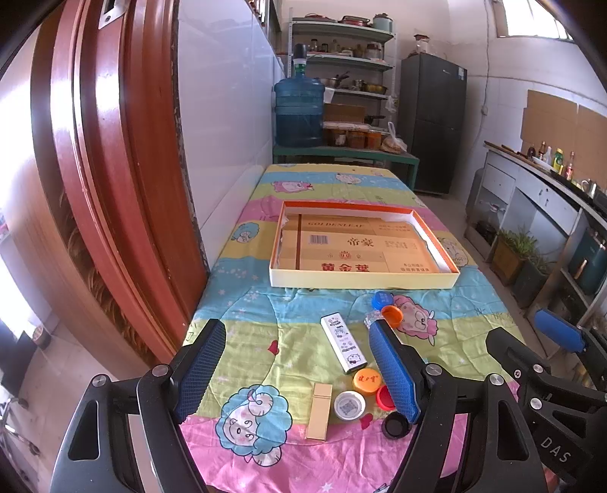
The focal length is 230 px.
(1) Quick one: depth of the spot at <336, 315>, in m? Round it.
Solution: Estimated at 0.29 m.
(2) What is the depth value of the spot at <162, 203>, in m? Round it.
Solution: The camera is 0.22 m from the spot at <162, 203>.
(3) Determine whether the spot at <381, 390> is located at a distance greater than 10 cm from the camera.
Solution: yes
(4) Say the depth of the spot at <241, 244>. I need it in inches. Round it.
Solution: The spot at <241, 244> sits about 16 in away.
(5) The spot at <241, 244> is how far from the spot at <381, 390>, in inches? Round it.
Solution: Just about 13 in.
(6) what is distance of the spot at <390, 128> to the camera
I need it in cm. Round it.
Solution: It's roughly 108 cm from the lens.
